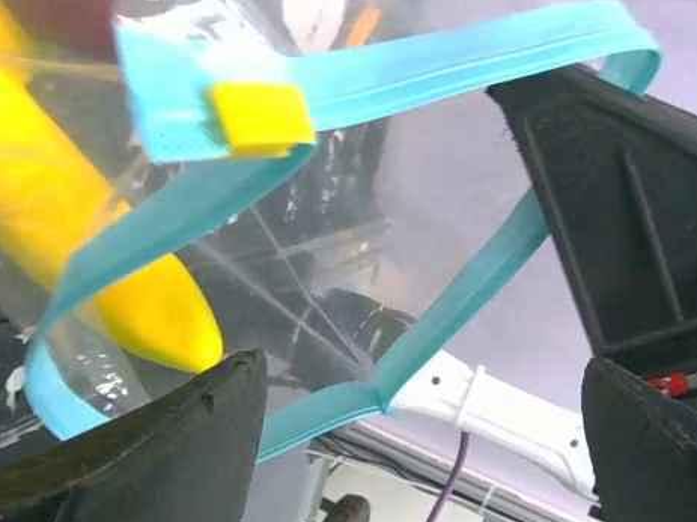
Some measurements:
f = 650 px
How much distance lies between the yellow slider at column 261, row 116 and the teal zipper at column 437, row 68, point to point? 4.2 centimeters
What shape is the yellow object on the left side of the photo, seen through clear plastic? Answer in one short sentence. It is long with a rounded end.
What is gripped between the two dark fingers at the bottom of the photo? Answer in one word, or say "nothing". Nothing
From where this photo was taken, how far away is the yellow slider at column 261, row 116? 11.7 centimeters
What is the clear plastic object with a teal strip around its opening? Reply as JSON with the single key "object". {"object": "zip-top bag"}
